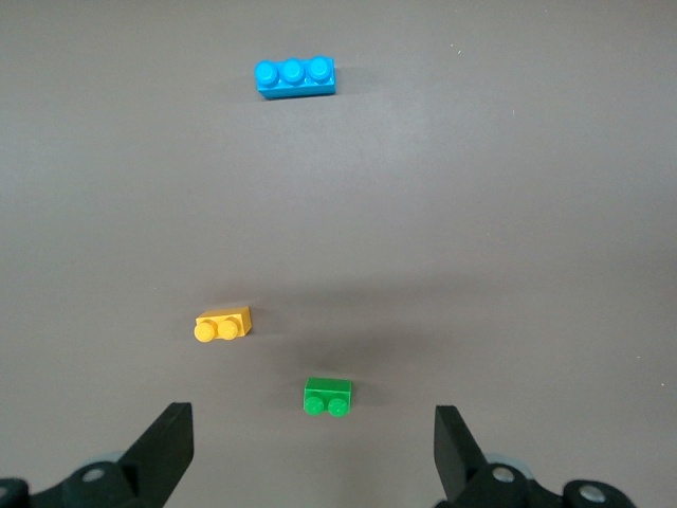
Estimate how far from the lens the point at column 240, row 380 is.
0.587 meters, roughly.
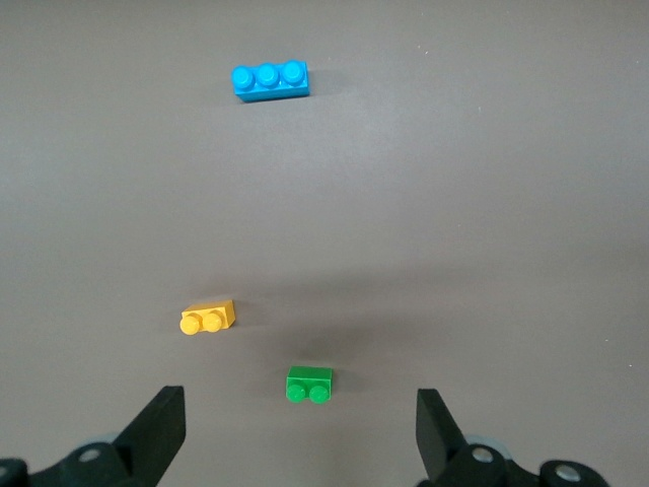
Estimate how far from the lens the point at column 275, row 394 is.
0.591 meters, roughly.
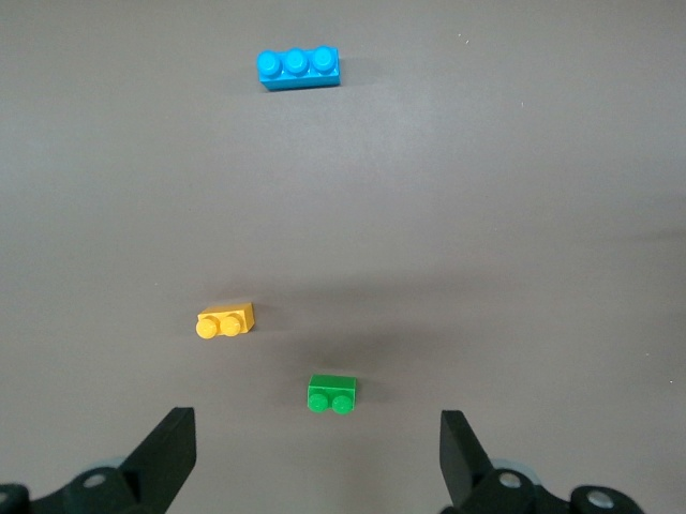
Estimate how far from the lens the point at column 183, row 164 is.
0.540 meters, roughly.
